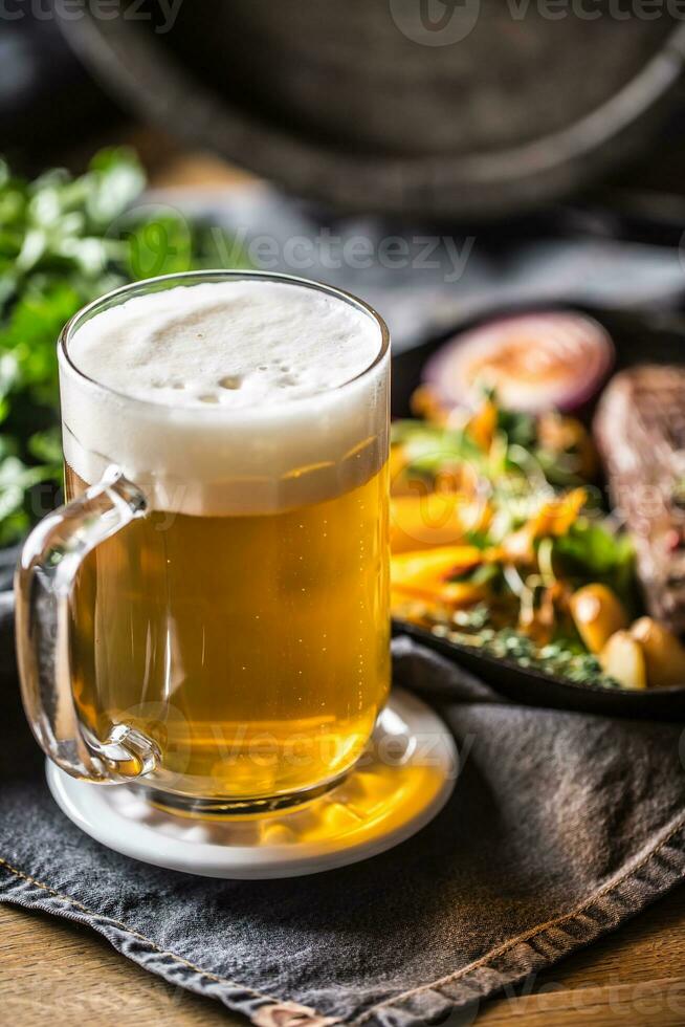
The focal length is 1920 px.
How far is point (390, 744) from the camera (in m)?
0.556
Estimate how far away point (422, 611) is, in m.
0.626
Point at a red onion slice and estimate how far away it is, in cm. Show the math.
Position in the image: (524, 362)
Edge pixels: (423, 374), (614, 353)
Size in the image = √((614 - 423)² + (374 - 353)²) = 192 px
Real size ≈ 7.8 cm
Distance = focal length × real size / size in the image = 1920 × 7.8 / 192 = 78.0 cm
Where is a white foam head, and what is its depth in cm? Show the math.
Position in the image: (226, 394)
Edge pixels: (63, 394), (387, 394)
Size in the image = 387 - 63 = 324 px
Real size ≈ 8.1 cm
Distance = focal length × real size / size in the image = 1920 × 8.1 / 324 = 48.0 cm
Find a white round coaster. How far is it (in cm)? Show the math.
Position in the image: (288, 834)
Edge pixels: (93, 837), (455, 778)
Size in the image = √((455 - 93)² + (837 - 778)²) = 367 px
Real size ≈ 10.0 cm
Distance = focal length × real size / size in the image = 1920 × 10.0 / 367 = 52.3 cm
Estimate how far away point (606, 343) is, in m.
0.781
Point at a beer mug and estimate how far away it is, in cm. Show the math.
Position in the image: (213, 548)
Edge pixels: (188, 808), (242, 276)
Size in the image = √((242 - 188)² + (808 - 276)²) = 535 px
Real size ≈ 13.6 cm
Distance = focal length × real size / size in the image = 1920 × 13.6 / 535 = 48.8 cm
